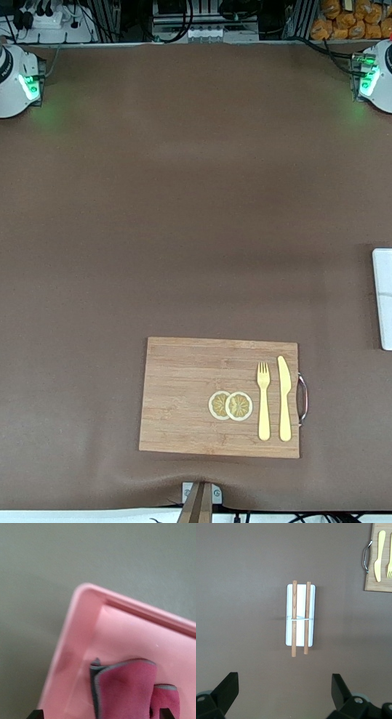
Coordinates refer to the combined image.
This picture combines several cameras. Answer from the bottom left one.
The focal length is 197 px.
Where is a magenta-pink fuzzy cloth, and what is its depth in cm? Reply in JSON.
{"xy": [126, 712], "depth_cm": 27.4}
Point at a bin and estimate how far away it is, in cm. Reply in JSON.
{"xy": [175, 645], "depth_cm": 28.2}
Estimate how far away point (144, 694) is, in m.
0.273
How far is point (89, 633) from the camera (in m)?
0.276
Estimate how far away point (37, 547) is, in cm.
28.5
